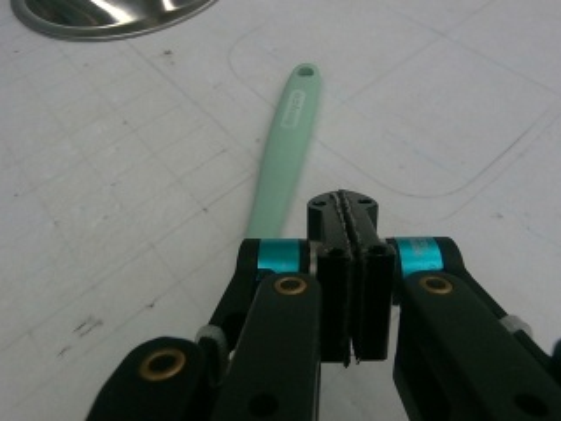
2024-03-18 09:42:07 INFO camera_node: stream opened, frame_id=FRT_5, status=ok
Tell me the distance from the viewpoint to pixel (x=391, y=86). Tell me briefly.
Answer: Looks like 18.0 cm.
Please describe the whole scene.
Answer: A black robot gripper with shiny blue parts and brass-coloured rings reaches over a white, marked surface. Beyond its jaws lies a pale green utensil handle with a hole at its end. Part of a shiny metal object with a rounded rim shows at the top left.
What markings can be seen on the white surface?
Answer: It has faint grid-like lines, some curved lines and a few dark scuffs.
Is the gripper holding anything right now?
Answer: No, its jaws are closed together with nothing visible between them.
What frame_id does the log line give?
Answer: FRT_5
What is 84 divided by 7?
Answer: 12
